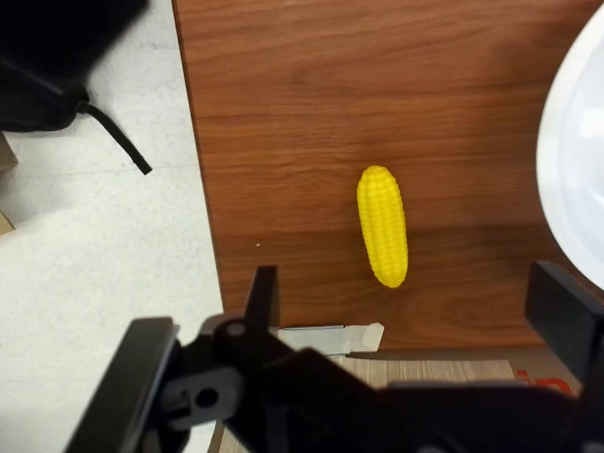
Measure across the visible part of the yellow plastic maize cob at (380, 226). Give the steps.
Actual size: about 2.9 cm
Opposite edges: (362, 229), (404, 223)
Size in the image = sqrt((404 - 362)^2 + (229 - 223)^2) = 42 px
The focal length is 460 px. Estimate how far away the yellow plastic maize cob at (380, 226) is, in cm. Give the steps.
Distance from the camera = focal length * actual size / size in the image = 460 * 2.9 / 42 = 31.8 cm
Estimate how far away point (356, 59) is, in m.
0.315
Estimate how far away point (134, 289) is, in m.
1.335
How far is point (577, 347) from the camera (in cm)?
13.1
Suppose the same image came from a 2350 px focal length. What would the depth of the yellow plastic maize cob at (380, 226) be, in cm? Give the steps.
Distance from the camera = focal length * actual size / size in the image = 2350 * 2.9 / 42 = 162.3 cm
